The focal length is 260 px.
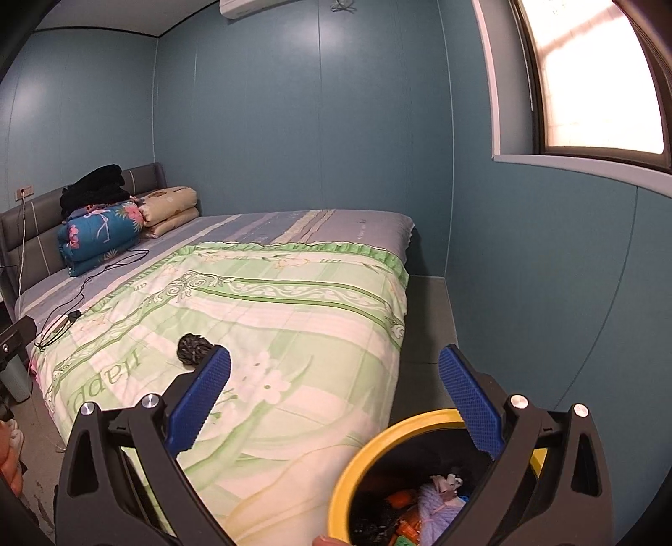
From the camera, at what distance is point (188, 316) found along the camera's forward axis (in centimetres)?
58.5

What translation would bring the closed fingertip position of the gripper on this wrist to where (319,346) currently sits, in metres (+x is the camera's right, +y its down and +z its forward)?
(-0.029, 0.094, 0.318)

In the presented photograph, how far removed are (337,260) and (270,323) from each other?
328mm

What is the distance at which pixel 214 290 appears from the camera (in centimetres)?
70.3

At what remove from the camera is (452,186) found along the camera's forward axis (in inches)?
58.94

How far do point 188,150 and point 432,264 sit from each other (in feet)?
7.552

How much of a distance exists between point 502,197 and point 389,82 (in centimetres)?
120.6

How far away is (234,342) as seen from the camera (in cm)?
49.1

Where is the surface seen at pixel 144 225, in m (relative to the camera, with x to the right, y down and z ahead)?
(-1.391, -0.347, 1.483)

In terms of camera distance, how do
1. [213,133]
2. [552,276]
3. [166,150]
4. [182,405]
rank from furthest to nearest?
[166,150] → [213,133] → [552,276] → [182,405]

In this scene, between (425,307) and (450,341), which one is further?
(425,307)

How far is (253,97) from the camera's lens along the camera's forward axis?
1.570m

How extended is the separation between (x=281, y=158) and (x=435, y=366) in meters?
1.663

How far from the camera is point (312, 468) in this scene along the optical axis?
247mm

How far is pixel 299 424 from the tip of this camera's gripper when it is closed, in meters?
0.246

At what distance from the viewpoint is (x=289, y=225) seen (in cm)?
146.6

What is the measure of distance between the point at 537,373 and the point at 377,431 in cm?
35.2

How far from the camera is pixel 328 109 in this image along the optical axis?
1501mm

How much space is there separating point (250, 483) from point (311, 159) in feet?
5.922

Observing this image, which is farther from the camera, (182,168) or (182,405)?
(182,168)

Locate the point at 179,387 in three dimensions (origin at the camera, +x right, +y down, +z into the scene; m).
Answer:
(-0.058, 0.042, 0.076)

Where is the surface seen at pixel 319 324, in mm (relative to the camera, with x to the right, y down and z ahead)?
(-32, 103, 506)

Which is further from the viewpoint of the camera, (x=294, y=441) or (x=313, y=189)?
(x=313, y=189)

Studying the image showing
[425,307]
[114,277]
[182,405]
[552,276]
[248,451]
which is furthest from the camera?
[425,307]

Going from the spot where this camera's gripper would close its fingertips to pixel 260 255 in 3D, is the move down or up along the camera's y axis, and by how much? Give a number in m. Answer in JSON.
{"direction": "up", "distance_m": 0.101}

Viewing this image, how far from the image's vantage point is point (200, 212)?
83.79 inches

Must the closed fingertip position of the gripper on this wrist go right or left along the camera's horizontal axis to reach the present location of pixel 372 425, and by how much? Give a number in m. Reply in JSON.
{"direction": "right", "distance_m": 0.055}
